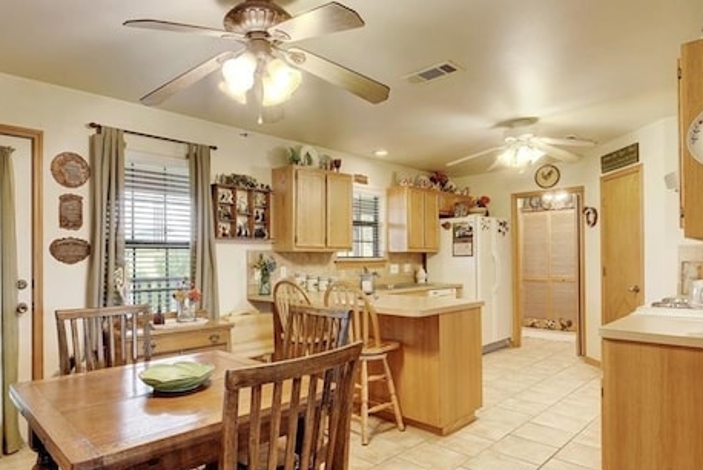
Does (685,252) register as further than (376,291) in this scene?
No

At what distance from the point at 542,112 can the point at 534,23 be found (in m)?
1.70

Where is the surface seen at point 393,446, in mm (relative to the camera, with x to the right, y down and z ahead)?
(274, 1426, 2998)

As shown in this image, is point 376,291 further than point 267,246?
Yes

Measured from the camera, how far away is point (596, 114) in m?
4.28

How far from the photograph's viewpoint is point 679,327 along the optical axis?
2328 millimetres

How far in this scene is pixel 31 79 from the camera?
117 inches

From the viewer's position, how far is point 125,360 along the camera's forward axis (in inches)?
87.2

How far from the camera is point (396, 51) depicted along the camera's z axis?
283 cm

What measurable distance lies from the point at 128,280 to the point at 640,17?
3661mm

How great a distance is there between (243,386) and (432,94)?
122 inches

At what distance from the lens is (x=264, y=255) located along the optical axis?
437 cm

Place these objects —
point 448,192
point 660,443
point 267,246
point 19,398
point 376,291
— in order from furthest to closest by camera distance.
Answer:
point 448,192
point 376,291
point 267,246
point 660,443
point 19,398

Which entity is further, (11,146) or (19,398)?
(11,146)

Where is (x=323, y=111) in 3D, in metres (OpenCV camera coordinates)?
(-0.26, -1.03, 3.88)

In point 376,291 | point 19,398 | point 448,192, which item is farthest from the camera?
point 448,192

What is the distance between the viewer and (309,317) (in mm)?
2103

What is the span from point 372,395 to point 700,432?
211cm

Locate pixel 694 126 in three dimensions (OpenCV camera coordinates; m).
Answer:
(1.44, -0.45, 2.11)

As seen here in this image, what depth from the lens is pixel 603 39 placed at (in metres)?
2.82

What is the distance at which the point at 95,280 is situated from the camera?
3.10 meters

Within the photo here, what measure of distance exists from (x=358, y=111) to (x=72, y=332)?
277cm

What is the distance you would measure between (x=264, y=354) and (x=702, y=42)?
3313 mm
